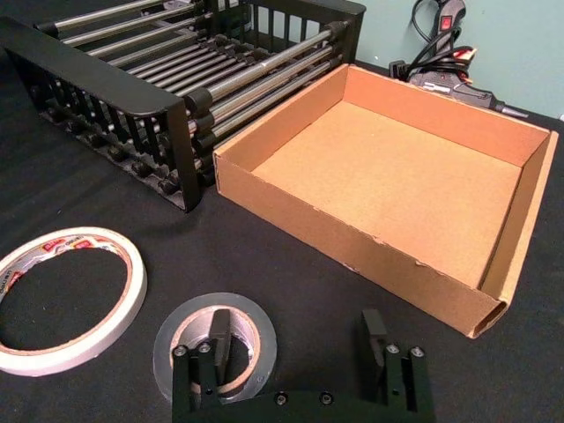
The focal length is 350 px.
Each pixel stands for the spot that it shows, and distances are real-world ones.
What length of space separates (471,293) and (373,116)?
234 millimetres

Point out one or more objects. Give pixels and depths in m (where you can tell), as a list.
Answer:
- black box (115, 88): 0.209 m
- silver tape (174, 338)
- white tape (133, 276): 0.206 m
- brown box (344, 248): 0.221 m

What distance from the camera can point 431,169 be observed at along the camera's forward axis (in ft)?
1.007

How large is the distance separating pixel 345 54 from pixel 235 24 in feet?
0.685

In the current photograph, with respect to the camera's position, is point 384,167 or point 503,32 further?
point 503,32

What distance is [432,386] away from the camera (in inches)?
7.11

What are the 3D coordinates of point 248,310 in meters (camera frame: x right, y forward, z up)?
(-0.019, 0.191, -0.052)

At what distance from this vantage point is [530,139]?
0.974 feet

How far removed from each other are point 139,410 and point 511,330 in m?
0.210

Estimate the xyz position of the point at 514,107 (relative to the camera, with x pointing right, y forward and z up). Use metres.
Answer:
(0.262, 0.392, 0.124)

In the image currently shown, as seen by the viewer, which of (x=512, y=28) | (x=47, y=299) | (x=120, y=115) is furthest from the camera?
(x=512, y=28)

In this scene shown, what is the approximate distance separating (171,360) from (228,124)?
0.169m

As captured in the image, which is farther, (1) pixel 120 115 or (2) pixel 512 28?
(2) pixel 512 28

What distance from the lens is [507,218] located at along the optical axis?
0.269 m

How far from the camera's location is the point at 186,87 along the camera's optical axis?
0.376m

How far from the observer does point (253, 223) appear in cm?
25.5

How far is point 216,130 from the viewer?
0.254 meters

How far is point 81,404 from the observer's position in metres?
0.168
